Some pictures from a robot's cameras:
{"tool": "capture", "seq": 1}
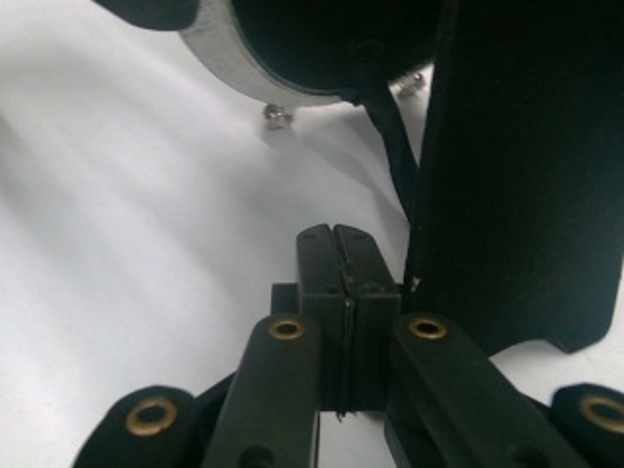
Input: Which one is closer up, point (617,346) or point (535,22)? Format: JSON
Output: {"value": "point (535,22)"}
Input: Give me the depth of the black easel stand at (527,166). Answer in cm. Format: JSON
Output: {"value_cm": 8.7}
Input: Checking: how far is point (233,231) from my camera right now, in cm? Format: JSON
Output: {"value_cm": 14.0}
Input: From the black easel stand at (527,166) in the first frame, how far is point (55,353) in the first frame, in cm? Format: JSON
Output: {"value_cm": 12.8}
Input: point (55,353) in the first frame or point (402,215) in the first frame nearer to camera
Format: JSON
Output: {"value": "point (55,353) in the first frame"}
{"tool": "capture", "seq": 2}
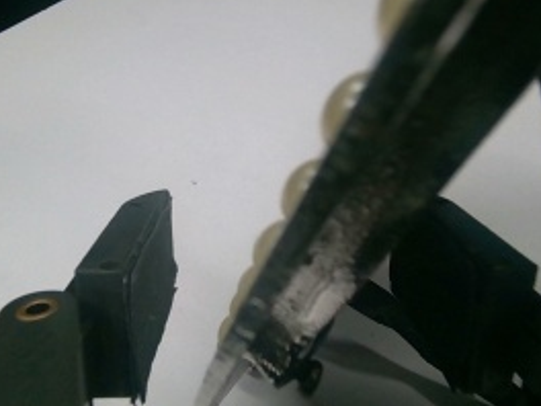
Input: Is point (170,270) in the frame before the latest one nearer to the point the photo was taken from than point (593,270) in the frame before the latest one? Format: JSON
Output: {"value": false}
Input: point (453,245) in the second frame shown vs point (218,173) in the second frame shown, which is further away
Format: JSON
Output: {"value": "point (218,173) in the second frame shown"}
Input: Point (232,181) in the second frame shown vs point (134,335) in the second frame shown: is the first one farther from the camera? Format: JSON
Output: {"value": true}
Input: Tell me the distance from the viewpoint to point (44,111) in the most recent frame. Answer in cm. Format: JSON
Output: {"value_cm": 28.2}
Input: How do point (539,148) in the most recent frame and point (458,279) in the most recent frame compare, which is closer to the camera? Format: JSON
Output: {"value": "point (458,279) in the most recent frame"}
